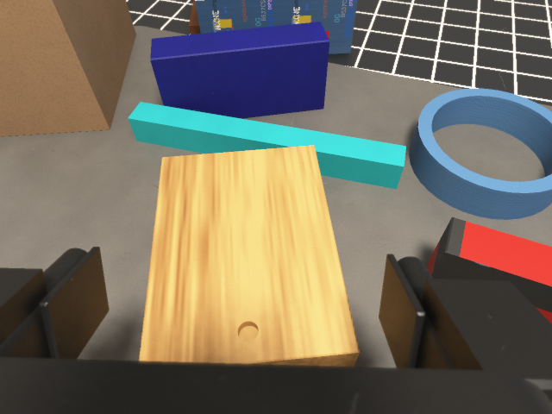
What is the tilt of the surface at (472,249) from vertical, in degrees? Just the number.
90
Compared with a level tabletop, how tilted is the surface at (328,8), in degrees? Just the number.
90
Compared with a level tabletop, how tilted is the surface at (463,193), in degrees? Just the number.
90
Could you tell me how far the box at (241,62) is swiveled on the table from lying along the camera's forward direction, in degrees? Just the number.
83
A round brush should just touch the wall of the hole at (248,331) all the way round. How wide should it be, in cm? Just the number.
0.8
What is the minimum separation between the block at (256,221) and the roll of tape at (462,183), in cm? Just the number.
6.9
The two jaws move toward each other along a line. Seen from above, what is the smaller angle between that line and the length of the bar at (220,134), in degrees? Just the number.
14
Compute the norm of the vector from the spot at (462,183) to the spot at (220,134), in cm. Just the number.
14.6
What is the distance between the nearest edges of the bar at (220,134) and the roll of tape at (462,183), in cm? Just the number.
0.8
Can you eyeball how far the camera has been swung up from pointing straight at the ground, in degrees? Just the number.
38
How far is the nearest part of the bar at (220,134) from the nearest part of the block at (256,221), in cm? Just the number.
1.8
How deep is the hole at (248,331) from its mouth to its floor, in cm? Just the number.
0.5
